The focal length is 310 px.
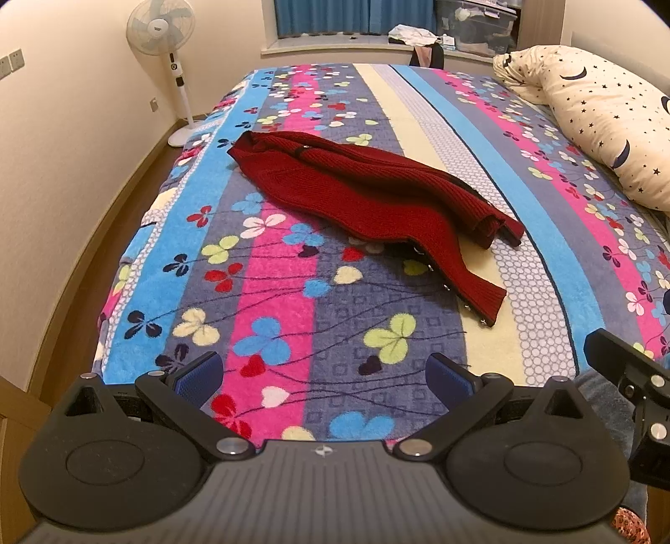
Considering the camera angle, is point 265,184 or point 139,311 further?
point 265,184

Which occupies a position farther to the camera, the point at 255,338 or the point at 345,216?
the point at 345,216

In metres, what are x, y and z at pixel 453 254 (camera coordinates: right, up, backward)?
(0.192, 0.039, -0.441)

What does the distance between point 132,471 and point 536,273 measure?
590 mm

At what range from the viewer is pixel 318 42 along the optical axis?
71.90 inches

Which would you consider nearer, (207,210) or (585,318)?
(585,318)

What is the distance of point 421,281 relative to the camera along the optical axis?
0.46 metres

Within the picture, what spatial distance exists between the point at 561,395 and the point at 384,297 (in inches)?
14.69

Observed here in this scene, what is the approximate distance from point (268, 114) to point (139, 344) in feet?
2.78

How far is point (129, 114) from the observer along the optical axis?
4.683 ft

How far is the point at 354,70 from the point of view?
131.0 cm

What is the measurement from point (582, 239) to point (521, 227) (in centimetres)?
19.3

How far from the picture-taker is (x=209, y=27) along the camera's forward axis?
1.46 m

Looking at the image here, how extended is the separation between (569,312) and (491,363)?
20.0 cm

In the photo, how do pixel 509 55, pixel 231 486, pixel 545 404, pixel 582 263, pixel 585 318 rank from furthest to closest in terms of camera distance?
pixel 509 55 → pixel 582 263 → pixel 585 318 → pixel 545 404 → pixel 231 486

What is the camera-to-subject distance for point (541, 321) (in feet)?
1.33

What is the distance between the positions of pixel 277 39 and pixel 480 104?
2004mm

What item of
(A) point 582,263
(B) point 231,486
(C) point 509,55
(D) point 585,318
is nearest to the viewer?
(B) point 231,486

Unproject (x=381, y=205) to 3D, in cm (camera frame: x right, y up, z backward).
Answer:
(9.3, 12.6, -50.9)

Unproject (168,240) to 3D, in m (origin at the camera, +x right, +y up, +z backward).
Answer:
(-0.302, 0.076, -0.541)

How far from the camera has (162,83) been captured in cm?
164.9

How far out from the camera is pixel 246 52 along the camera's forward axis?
167.6cm

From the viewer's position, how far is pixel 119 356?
1.285 ft
